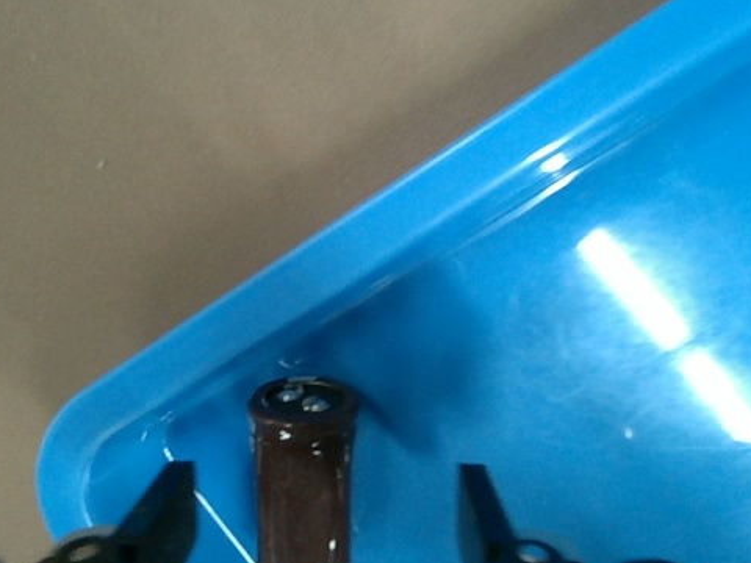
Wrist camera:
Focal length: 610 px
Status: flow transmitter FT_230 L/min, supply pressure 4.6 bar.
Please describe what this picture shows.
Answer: A dark brown cylindrical object stands in the corner of a blue tray on a brown surface, with two black gripper fingers visible at the lower edge.
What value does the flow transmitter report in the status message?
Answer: FT_230 L/min
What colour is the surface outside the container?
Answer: Brown
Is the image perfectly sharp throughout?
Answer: No, the image is somewhat soft, and the gripper fingers in particular appear blurred.
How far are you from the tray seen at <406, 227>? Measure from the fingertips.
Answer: Straight-line range from the fingertips to the tray seen at <406, 227>: 3.2 inches.
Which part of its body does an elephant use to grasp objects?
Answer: An elephant uses its trunk to grasp objects.
